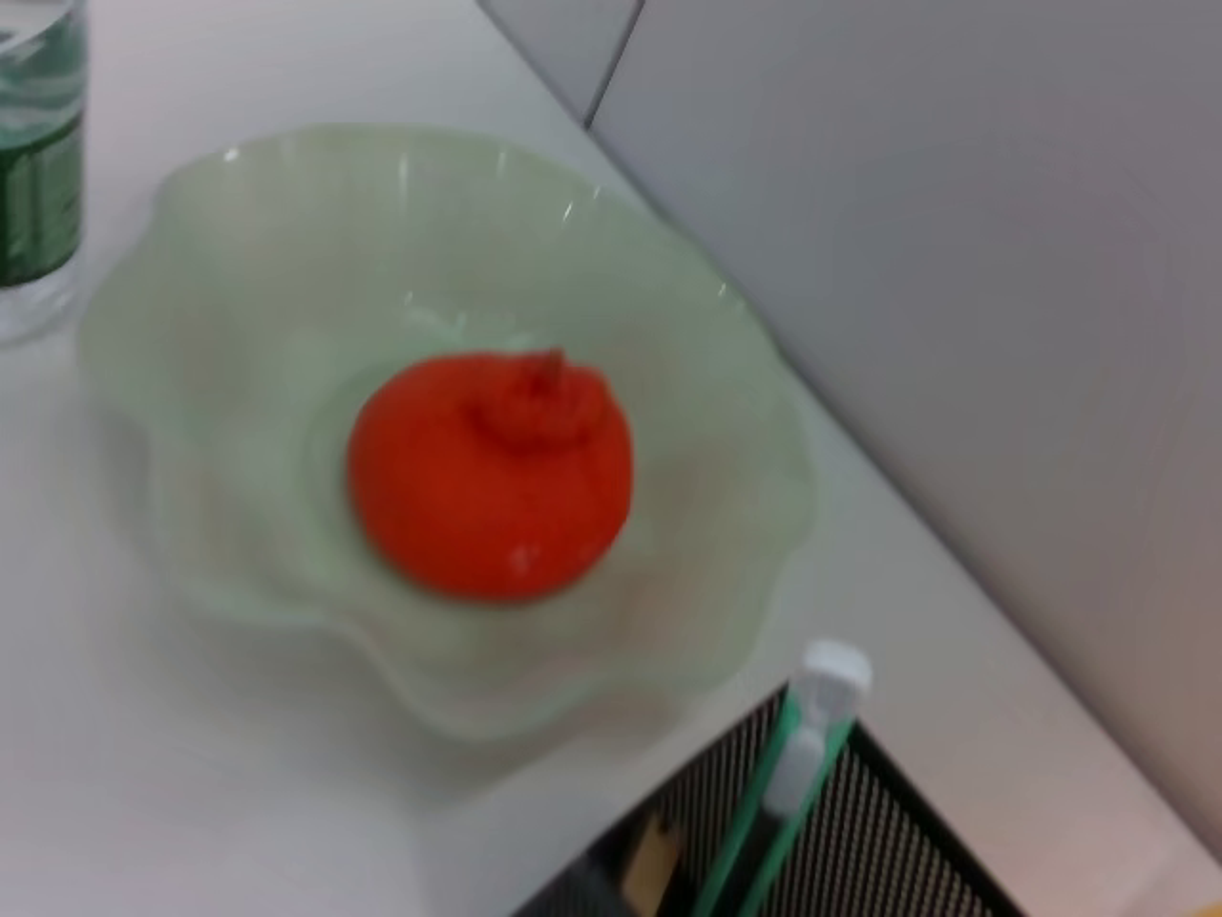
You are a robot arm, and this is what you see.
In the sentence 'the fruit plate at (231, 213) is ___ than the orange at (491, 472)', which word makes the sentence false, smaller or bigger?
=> Smaller
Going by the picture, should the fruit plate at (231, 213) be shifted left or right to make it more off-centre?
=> Left
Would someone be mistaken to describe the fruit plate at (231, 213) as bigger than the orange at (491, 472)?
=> No
